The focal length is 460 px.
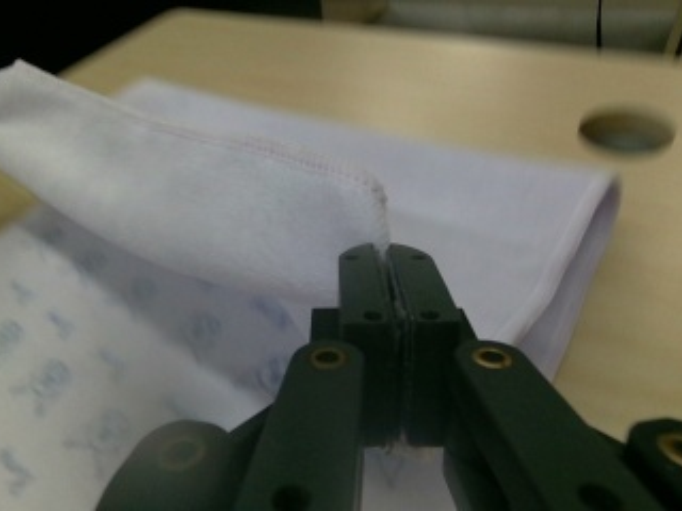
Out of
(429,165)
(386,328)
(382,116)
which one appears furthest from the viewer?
(382,116)

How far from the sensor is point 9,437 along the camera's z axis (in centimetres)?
19.9

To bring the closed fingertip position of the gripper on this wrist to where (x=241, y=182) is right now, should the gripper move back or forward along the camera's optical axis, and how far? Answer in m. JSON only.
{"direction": "forward", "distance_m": 0.053}

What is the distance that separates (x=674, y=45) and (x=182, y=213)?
1.439 metres

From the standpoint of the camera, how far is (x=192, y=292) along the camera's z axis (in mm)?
226

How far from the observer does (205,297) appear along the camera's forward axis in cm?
22.3

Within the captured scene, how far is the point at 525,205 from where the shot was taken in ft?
0.711

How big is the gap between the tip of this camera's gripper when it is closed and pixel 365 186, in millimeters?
36

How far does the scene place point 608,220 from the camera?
0.211m

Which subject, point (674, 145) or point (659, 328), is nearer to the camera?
point (659, 328)

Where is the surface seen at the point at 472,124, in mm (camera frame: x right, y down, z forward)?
(79, -79, 279)

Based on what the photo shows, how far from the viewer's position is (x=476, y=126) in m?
0.277

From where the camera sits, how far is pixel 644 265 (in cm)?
19.4

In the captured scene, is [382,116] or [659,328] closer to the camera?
[659,328]

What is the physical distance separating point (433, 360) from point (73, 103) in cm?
23.6

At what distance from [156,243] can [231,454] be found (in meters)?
0.137

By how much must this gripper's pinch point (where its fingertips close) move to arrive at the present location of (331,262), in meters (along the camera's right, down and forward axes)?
(-0.011, -0.004, 0.023)

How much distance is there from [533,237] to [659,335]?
0.196ft

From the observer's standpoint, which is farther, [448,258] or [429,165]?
[429,165]

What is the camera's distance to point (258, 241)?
155 millimetres

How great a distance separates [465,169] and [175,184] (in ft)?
0.478

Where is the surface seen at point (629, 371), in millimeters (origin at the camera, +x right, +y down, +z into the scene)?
(105, 42, 167)

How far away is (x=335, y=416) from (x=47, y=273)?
26.2cm

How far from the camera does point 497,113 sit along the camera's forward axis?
28.1cm

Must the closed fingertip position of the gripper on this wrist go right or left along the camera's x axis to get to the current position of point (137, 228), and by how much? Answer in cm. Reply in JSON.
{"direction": "left", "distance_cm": 8.9}

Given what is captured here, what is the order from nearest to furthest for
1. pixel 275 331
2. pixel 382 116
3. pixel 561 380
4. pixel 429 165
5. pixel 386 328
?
pixel 386 328, pixel 561 380, pixel 275 331, pixel 429 165, pixel 382 116

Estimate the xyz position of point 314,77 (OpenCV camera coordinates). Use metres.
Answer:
(-0.020, -0.137, 0.355)
